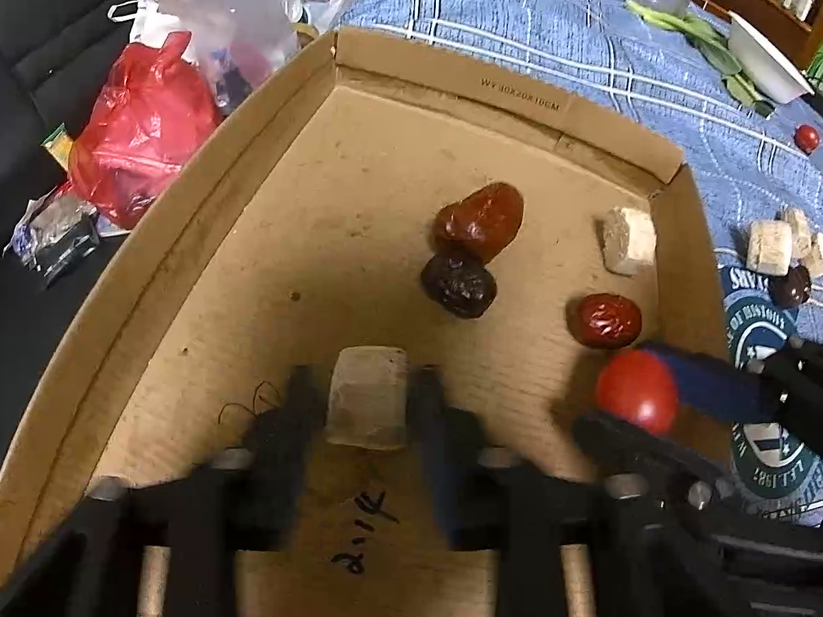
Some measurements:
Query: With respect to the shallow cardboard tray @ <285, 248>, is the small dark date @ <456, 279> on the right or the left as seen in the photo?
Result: right
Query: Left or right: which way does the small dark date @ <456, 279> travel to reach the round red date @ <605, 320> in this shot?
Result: right
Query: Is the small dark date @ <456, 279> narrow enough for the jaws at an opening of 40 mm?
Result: yes
